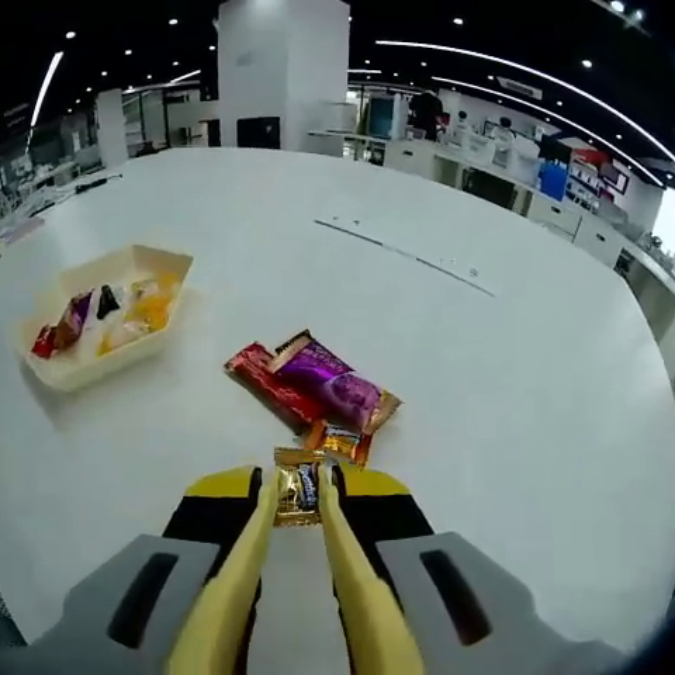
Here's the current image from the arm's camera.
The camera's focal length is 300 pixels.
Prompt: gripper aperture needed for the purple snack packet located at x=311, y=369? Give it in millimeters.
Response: 29 mm

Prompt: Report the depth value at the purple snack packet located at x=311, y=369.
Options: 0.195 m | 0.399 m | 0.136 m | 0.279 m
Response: 0.195 m

